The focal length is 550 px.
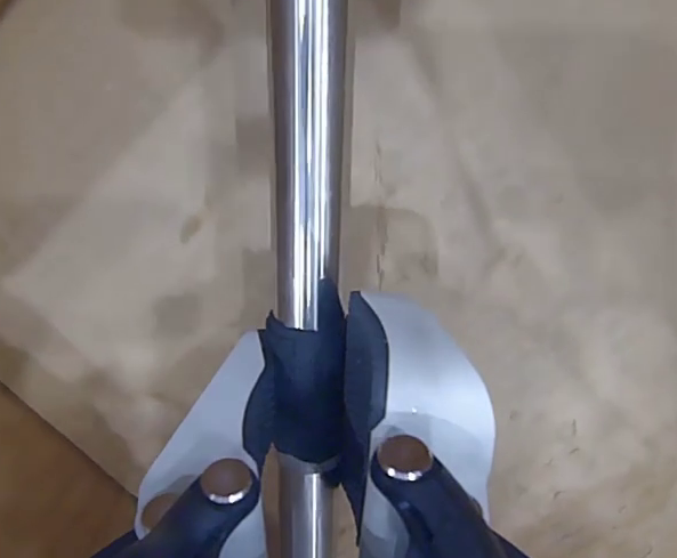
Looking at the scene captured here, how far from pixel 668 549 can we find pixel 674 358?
0.226 feet

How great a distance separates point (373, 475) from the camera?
8.3cm

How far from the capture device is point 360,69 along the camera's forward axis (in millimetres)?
131

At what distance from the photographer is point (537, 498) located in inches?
6.59

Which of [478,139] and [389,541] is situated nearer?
[389,541]

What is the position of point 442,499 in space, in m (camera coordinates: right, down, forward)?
(0.014, 0.032, 0.078)

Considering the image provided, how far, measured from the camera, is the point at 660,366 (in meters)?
0.153

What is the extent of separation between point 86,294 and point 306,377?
0.076 metres

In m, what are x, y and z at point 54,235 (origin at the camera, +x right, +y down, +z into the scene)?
(-0.077, -0.011, 0.147)

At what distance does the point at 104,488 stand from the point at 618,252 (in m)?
0.169

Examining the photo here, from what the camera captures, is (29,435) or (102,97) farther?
(29,435)

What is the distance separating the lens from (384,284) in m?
0.148

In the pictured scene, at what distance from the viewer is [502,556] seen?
7.3 cm

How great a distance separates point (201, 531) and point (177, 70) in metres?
0.104

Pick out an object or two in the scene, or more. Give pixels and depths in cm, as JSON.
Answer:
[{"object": "thin shiny metal rod", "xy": [301, 48], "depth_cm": 9.3}, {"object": "bare box floor", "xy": [555, 218], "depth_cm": 14.1}]

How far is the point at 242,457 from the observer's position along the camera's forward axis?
0.297 ft

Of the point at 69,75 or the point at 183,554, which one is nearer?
the point at 183,554

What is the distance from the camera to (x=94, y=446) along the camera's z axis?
0.168 metres
